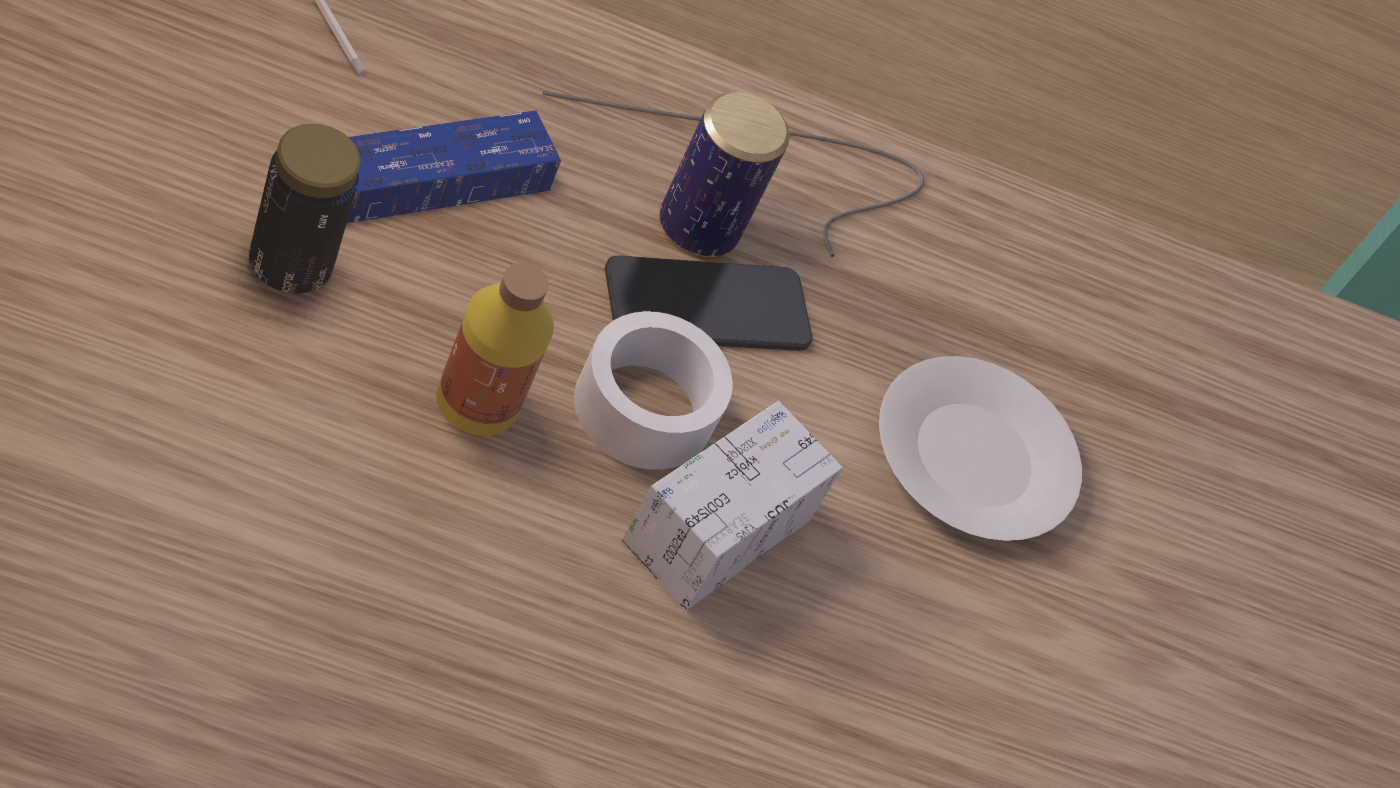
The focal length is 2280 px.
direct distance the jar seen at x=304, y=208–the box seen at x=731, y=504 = 0.35 metres.
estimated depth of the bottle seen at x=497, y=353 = 1.51 metres.
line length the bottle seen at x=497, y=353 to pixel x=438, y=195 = 0.21 metres.
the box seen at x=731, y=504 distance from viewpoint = 1.53 metres.
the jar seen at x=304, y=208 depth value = 1.52 metres.
